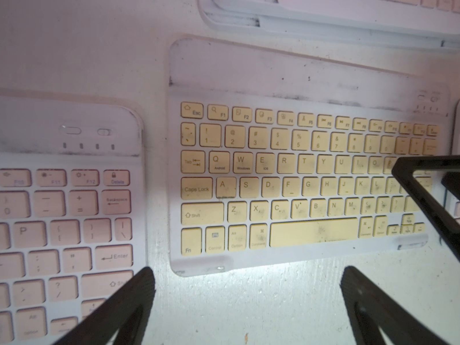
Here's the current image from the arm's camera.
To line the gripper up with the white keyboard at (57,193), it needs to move 0.113 meters to the left.
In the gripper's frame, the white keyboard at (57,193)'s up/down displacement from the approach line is 0.024 meters up.
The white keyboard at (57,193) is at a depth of 0.115 meters.
